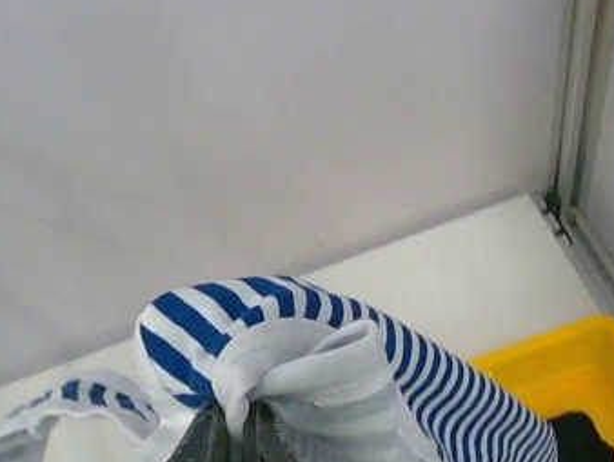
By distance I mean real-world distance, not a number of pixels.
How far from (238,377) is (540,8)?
1.776 ft

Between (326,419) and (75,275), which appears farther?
(75,275)

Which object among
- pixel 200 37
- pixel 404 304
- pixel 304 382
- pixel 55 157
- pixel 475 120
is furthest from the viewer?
pixel 404 304

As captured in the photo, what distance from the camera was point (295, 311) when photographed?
0.162 m

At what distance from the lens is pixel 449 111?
0.654 m

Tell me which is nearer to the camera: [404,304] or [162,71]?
[162,71]

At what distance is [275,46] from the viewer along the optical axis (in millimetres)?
553

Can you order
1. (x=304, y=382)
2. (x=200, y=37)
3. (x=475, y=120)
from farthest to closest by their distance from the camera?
(x=475, y=120)
(x=200, y=37)
(x=304, y=382)

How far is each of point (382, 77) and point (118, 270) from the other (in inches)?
12.05

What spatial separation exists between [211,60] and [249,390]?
444mm

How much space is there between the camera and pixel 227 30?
0.530 m

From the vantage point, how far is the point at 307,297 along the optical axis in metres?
0.168

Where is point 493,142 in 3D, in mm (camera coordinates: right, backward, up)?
(175, -700, 82)

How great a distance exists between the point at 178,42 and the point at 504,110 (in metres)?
0.307

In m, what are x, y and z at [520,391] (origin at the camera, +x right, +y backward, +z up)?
(0.187, -0.628, -0.142)

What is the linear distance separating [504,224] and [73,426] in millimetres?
493

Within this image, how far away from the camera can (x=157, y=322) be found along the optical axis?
0.156m

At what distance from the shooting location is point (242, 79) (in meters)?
0.566

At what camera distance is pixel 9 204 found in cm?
59.0

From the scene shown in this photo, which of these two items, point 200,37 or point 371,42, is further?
point 371,42

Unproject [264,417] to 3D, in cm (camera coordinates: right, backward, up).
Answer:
(-0.8, -12.3, -3.3)

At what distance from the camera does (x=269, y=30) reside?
54.0 cm

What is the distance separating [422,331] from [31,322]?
39.7 cm
